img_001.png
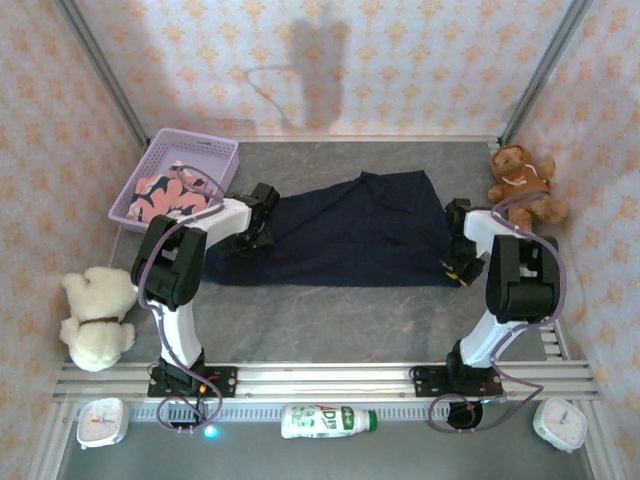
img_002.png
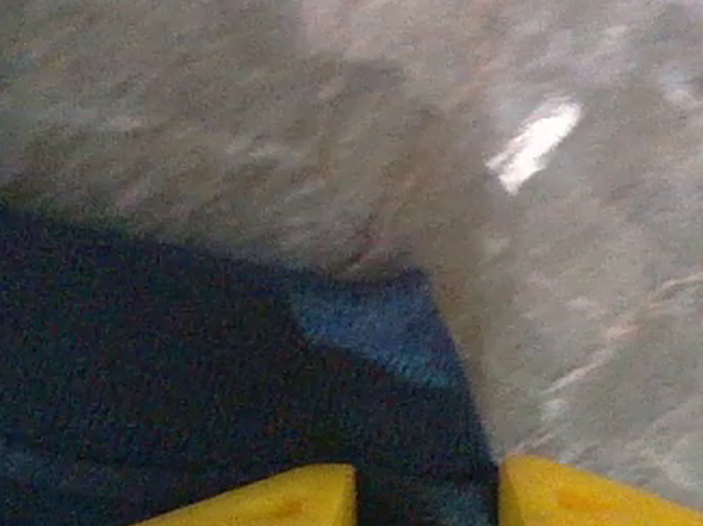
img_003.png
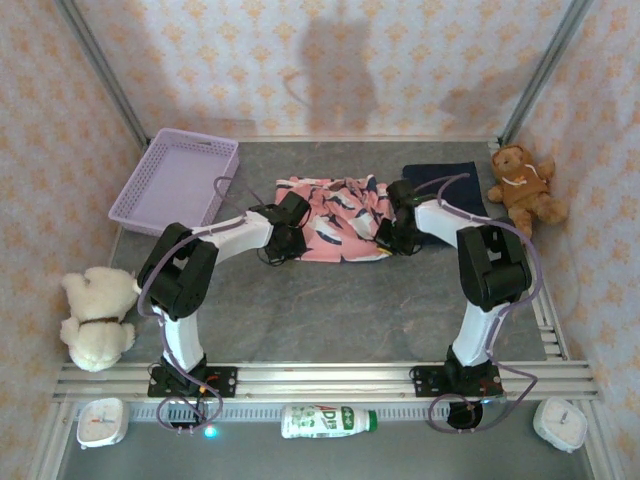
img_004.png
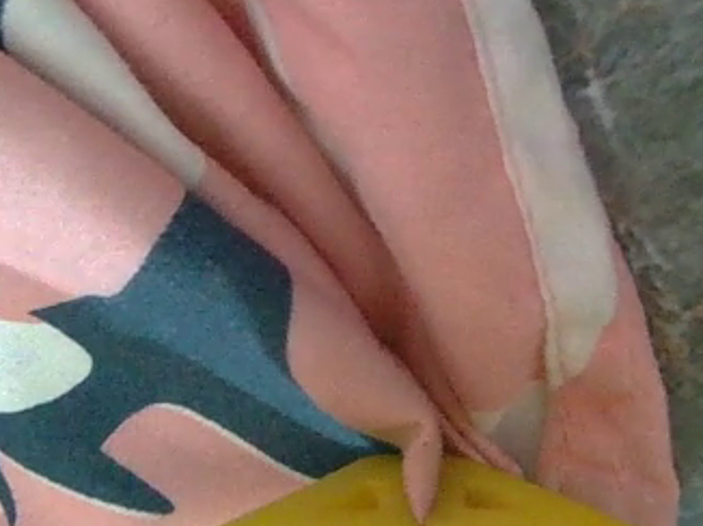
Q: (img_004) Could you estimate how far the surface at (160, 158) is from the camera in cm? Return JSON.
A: {"estimate_cm": 8.0}
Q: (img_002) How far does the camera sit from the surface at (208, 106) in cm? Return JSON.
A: {"estimate_cm": 7.7}
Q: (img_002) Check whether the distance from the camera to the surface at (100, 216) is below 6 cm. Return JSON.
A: {"estimate": false}
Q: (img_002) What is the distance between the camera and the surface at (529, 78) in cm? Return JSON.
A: {"estimate_cm": 8.1}
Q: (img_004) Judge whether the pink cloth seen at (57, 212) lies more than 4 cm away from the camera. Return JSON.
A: {"estimate": true}
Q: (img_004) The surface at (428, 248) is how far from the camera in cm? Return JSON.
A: {"estimate_cm": 7.7}
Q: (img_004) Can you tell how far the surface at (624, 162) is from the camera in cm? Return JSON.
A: {"estimate_cm": 7.4}
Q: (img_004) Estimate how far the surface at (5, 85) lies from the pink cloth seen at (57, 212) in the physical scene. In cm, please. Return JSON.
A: {"estimate_cm": 1.2}
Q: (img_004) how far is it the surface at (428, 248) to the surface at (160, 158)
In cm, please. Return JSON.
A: {"estimate_cm": 2.6}
